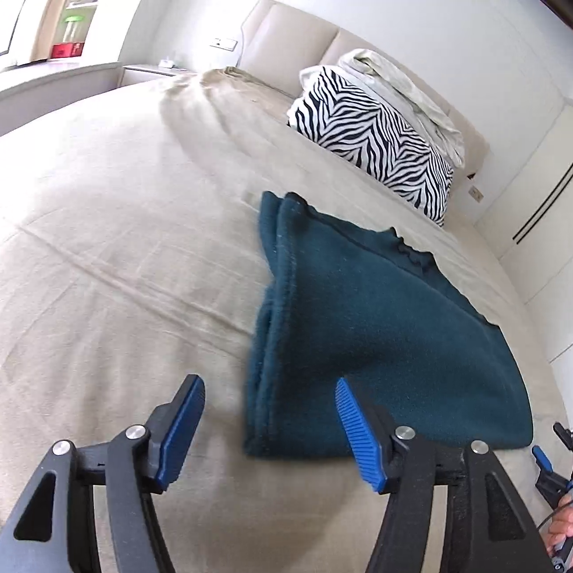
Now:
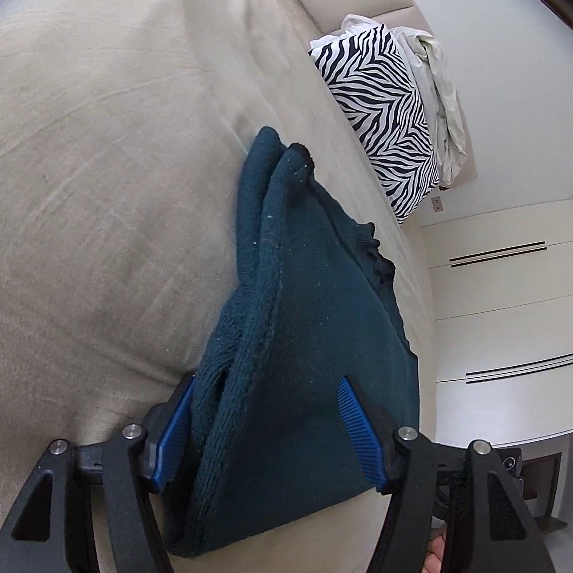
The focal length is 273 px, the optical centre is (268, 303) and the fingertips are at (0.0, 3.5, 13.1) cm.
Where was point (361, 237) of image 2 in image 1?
[383, 240]
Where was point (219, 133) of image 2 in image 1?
[235, 207]
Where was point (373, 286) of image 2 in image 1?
[416, 274]
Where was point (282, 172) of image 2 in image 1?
[283, 213]
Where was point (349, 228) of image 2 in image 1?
[368, 237]
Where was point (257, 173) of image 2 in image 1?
[267, 220]
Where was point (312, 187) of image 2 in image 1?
[314, 216]
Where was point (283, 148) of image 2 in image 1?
[280, 199]
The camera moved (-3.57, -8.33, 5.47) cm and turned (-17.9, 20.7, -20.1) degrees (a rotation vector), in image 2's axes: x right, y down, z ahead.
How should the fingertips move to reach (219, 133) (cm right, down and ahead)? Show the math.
Same point in image 1: (235, 207)
Lens distortion: too large to triangulate
Estimated depth ≈ 13.2 cm
Right of the camera ≈ -2.8 cm
Down from the camera ≈ -9.7 cm
From the fingertips = (right, down, depth) - fingertips = (-2.8, -9.7, 13.2) - (0.0, 3.5, 13.1) = (-2.8, -13.2, 0.1) cm
Between the fingers? no
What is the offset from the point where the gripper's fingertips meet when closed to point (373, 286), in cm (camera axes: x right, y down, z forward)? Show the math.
Same point in image 1: (416, 274)
Lens distortion: large, but it mostly cancels out here
Without the rotation = (416, 274) rotated by (17.9, -20.7, 20.1) degrees = (326, 227)
Parallax in y = 227 - 286 = -59 px
Pixels from centre = 227 - 303 = -76 px
Depth = (focal length · move down - pixels from centre · move ahead) / parallax = (273 · (-8.33) - (-76) · 5.47) / (-59) = (-2274.09 - (-415.72)) / (-59) = -1858.37 / (-59) = 31.5 cm
Right of the camera ≈ 12.8 cm
Down from the camera ≈ -2.2 cm
From the fingertips = (right, down, depth) - fingertips = (12.8, -2.2, 31.5) - (0.0, 3.5, 13.1) = (12.8, -5.7, 18.4) cm
Between the fingers? no
